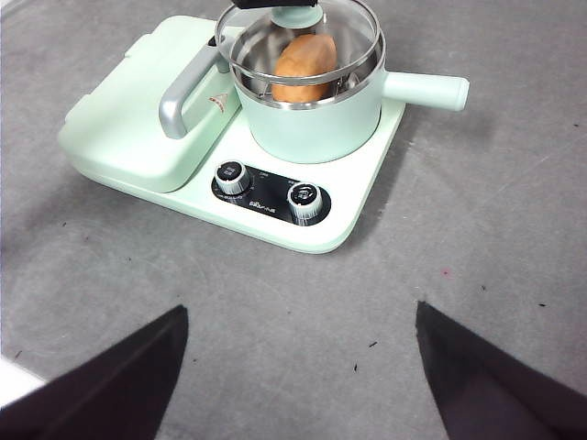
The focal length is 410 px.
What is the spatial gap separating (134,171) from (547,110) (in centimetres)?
49.4

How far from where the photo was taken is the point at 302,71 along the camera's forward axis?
411 millimetres

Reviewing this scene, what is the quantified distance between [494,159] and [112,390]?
494 mm

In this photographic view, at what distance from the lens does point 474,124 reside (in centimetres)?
51.8

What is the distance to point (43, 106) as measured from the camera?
2.094 feet

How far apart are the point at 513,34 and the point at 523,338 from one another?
445 mm

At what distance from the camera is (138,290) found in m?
0.452

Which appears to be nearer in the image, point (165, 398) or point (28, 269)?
point (165, 398)

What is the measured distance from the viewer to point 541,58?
56.4 cm

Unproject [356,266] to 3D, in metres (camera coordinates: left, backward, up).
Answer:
(-0.058, -0.436, -0.050)

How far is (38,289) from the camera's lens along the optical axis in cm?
46.8

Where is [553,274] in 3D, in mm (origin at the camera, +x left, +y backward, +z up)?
(-247, -406, -55)

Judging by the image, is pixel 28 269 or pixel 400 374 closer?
pixel 400 374

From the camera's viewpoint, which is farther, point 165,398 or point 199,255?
point 199,255

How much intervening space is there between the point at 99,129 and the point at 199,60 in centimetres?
13.6

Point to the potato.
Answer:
[304, 64]

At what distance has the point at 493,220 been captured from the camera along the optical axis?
445 millimetres

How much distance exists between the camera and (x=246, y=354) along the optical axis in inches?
15.80
